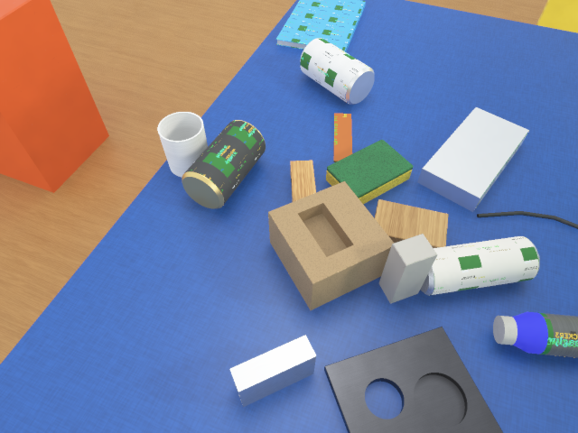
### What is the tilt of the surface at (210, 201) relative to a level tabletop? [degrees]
About 90°.

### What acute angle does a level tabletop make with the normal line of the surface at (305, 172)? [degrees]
About 90°.

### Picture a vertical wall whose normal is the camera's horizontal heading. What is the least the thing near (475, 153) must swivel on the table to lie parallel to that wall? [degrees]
About 51°.

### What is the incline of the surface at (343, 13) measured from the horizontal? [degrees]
About 0°.

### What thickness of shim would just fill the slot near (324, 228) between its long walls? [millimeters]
About 35 millimetres.

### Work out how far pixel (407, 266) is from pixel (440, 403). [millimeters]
About 143 millimetres.

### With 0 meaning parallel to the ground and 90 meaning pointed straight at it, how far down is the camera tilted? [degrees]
About 53°.

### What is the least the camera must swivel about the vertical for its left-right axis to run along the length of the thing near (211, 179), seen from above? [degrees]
About 63°.

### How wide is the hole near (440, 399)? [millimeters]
About 53 millimetres.

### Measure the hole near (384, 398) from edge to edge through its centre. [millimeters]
About 40 millimetres.

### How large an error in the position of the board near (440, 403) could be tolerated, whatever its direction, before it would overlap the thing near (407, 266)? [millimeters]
About 47 millimetres.

